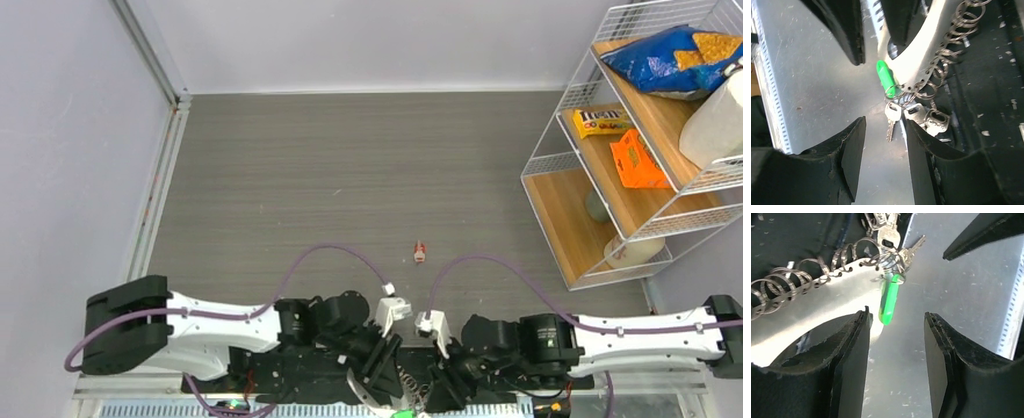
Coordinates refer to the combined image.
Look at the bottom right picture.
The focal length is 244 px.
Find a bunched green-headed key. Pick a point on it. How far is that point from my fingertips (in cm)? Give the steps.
Where the fingertips would meet: at (898, 317), depth ≈ 14.9 cm
Bunched green-headed key: at (889, 299), depth ≈ 22.4 cm
Forward = object depth - fingertip depth = 22.4 - 14.9 = 7.5 cm
Right of the fingertips ≈ -1.0 cm
Down from the fingertips ≈ -0.7 cm
Distance = √(forward² + right² + down²) = √(7.5² + (-1.0)² + (-0.7)²) = 7.6 cm
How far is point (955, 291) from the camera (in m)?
0.329
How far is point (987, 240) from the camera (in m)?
0.141
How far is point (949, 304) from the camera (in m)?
0.321
